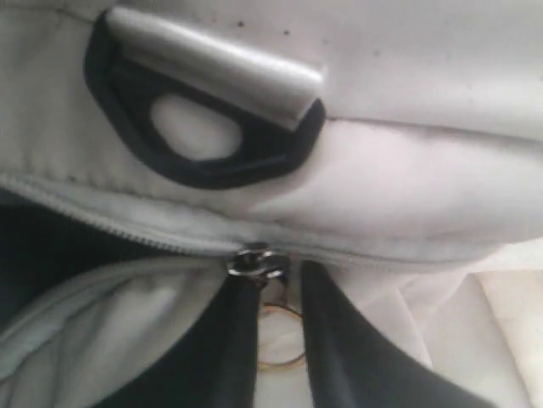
Prompt: What distance separates the metal zipper slider from the camera? If it isn't there, say "not visible".
Response: It's about 10.9 cm away.

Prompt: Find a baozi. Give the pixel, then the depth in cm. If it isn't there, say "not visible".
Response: not visible

